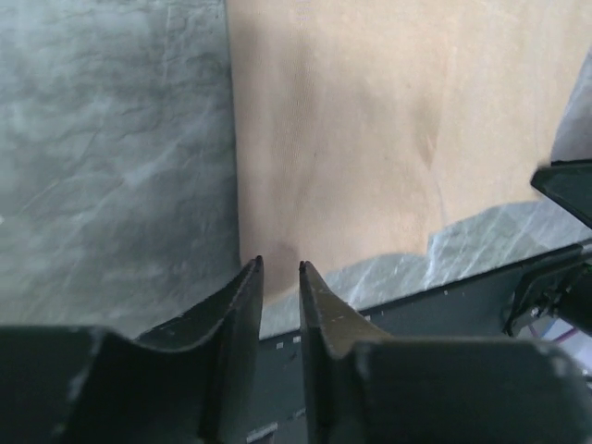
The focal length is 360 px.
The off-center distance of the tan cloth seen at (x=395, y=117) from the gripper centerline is 5.2 cm to the right.
